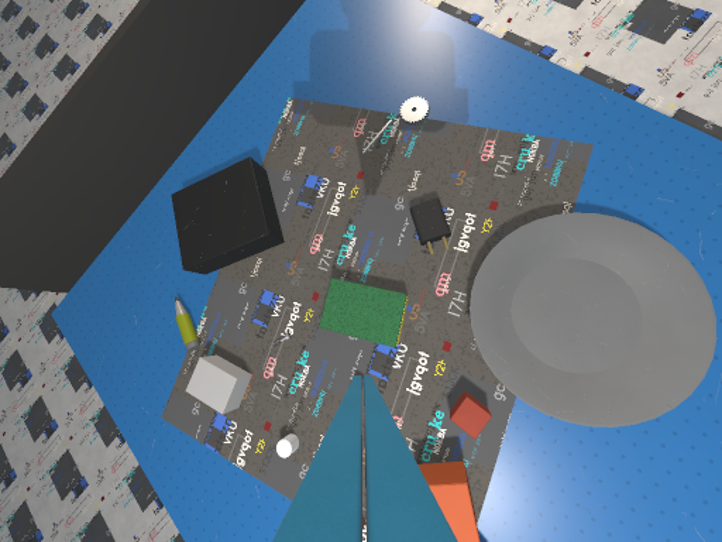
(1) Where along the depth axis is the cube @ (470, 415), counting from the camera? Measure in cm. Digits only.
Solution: 31.4
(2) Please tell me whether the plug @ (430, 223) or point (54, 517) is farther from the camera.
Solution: point (54, 517)
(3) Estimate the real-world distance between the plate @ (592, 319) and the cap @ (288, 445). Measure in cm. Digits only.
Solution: 37.5
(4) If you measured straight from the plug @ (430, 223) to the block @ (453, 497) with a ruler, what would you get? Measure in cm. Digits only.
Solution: 28.4
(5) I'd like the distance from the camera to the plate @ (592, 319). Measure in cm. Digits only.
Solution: 32.2
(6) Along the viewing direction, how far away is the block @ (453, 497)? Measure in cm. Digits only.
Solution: 28.7
